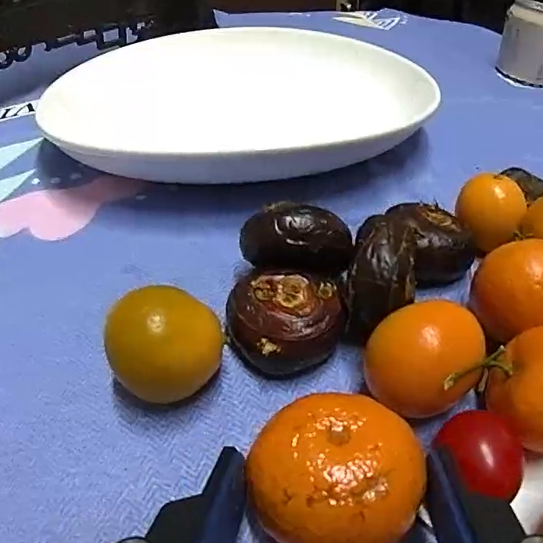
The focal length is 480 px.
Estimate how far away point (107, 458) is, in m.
0.132
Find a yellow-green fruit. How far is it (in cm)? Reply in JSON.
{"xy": [162, 339], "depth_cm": 13.0}
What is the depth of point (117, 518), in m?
0.121
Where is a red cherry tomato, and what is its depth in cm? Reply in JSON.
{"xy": [488, 453], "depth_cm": 12.3}
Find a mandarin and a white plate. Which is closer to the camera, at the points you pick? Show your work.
Mandarin: at (336, 467), depth: about 10.6 cm
White plate: at (218, 103), depth: about 29.4 cm
Depths: 10.6 < 29.4
Closer: mandarin
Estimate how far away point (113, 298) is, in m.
0.176
